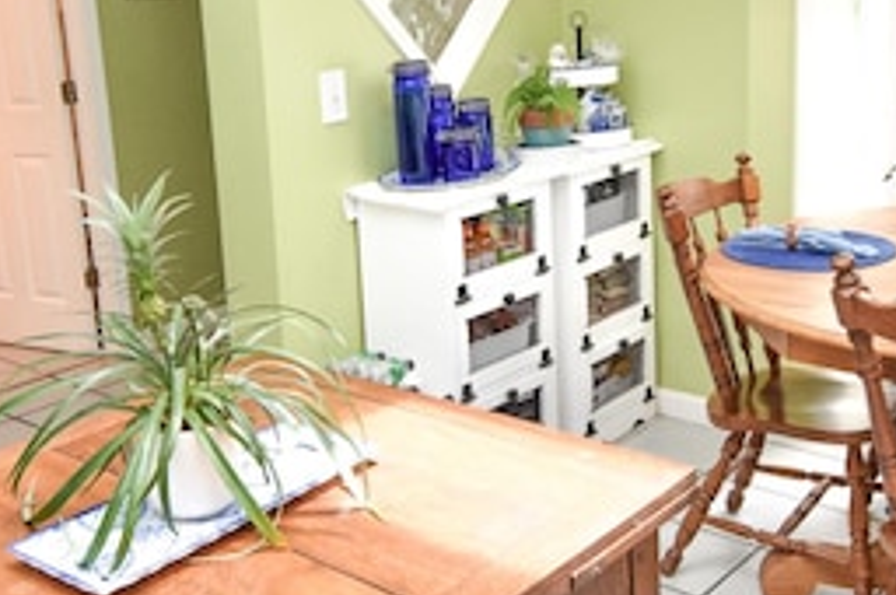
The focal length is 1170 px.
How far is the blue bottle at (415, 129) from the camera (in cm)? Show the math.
Endpoints: (411, 58), (416, 184)
True size ≈ 33.6 cm
Size in pixels = √((416 - 411)² + (184 - 58)²) = 126 px
Depth = focal length · true size / size in pixels = 1170 · 33.6 / 126 = 312.0 cm
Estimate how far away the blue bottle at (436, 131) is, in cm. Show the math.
Endpoints: (442, 84), (438, 180)
True size ≈ 25.8 cm
Size in pixels = √((442 - 438)² + (180 - 84)²) = 96 px
Depth = focal length · true size / size in pixels = 1170 · 25.8 / 96 = 314.4 cm
